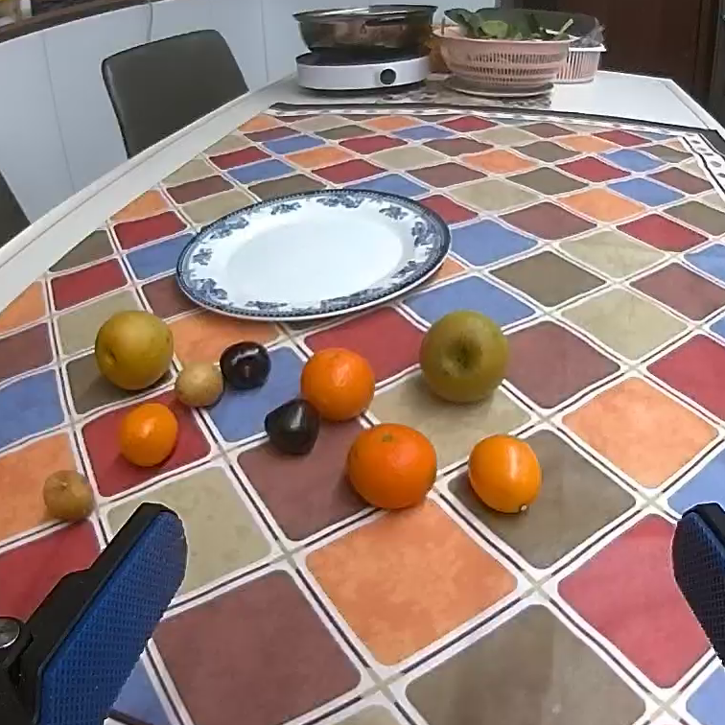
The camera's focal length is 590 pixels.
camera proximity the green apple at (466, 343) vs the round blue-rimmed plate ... green apple
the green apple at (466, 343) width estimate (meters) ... 0.048
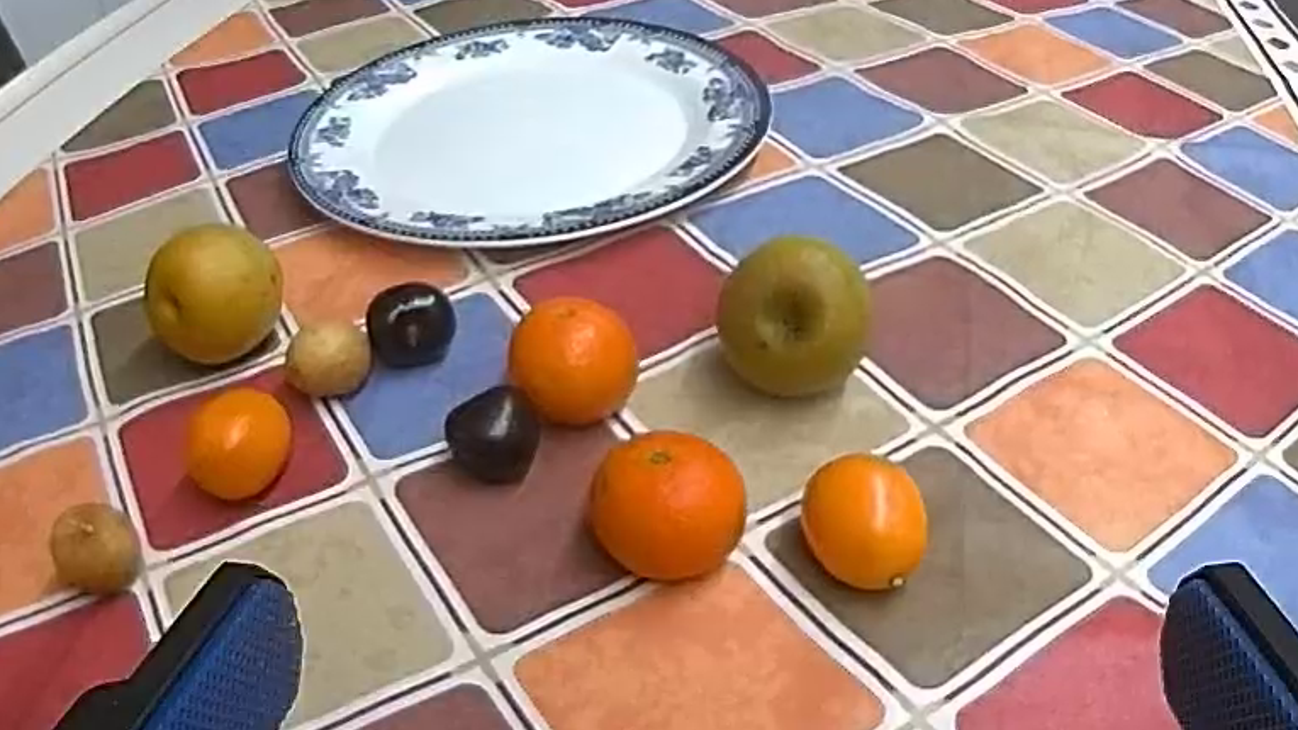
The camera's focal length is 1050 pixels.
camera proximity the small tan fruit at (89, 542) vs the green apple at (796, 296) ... small tan fruit
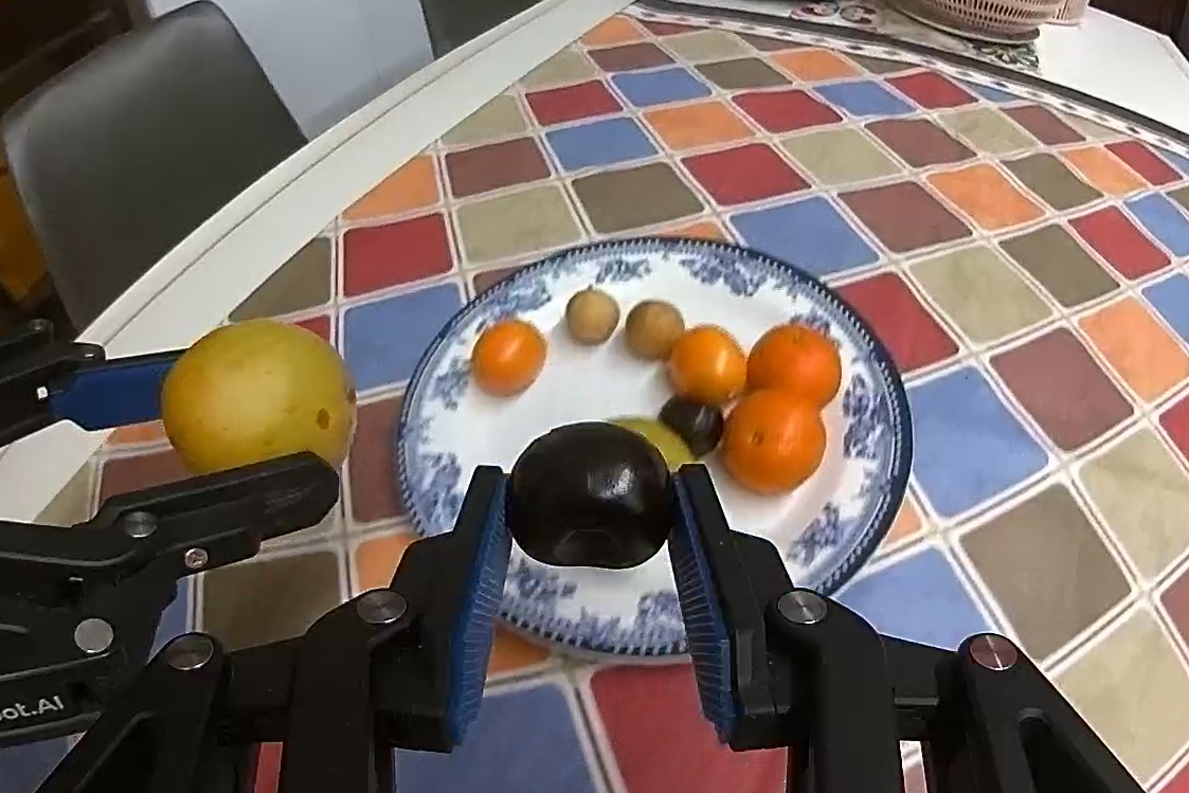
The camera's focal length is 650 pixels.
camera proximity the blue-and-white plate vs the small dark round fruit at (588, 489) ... small dark round fruit
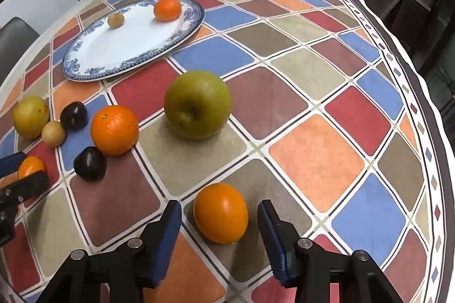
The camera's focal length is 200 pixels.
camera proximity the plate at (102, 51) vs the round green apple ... round green apple
